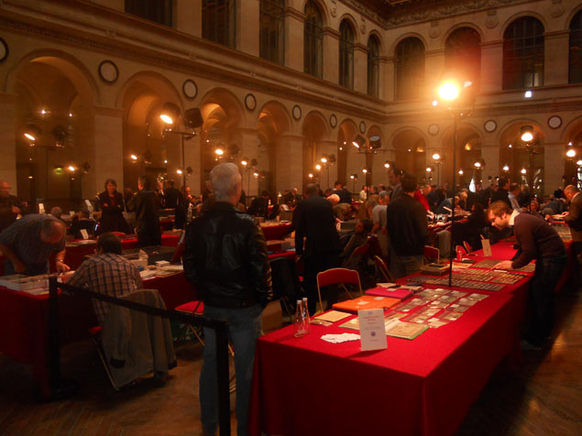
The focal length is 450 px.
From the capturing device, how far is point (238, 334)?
288 cm

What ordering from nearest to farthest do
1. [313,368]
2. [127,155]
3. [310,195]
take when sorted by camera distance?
1. [313,368]
2. [310,195]
3. [127,155]

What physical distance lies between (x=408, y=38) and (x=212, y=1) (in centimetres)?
1299

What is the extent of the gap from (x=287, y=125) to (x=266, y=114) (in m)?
2.39

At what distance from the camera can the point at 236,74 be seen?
16260mm

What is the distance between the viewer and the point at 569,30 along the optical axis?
2113 cm

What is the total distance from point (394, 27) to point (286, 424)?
1026 inches

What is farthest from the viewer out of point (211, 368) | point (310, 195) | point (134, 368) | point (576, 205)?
point (576, 205)

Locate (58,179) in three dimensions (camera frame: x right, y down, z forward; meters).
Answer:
(-8.90, -1.46, 17.28)

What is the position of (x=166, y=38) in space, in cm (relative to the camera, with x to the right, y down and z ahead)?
(-392, -566, 1406)

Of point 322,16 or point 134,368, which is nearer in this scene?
point 134,368

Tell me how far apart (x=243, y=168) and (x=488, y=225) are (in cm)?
973

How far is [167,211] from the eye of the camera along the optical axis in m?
12.7

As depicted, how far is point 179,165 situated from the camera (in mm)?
15862

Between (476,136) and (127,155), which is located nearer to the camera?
(127,155)

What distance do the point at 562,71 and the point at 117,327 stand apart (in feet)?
80.3

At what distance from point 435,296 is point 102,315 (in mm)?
2953

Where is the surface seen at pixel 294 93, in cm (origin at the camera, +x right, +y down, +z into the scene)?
(16, -529, 1897)

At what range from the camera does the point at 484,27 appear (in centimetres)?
2291

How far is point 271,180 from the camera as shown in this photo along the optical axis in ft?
68.7

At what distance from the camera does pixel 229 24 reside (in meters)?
16.9

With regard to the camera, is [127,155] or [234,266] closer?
[234,266]

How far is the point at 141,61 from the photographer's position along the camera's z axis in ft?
44.1
